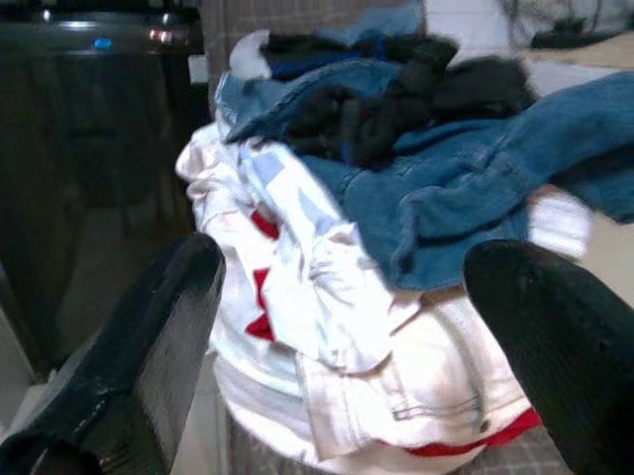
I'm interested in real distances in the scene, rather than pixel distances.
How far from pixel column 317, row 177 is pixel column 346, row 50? 15.2 centimeters
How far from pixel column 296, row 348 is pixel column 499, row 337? 17.4 centimeters
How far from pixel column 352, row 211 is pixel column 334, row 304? 5.3 centimeters
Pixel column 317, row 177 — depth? 27.1 centimeters
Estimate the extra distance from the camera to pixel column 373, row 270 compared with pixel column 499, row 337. 12.5 centimeters
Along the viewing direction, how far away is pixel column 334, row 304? 22.6 centimeters
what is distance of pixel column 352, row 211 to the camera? 22.6 centimeters
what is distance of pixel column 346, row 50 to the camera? 35.4 centimeters
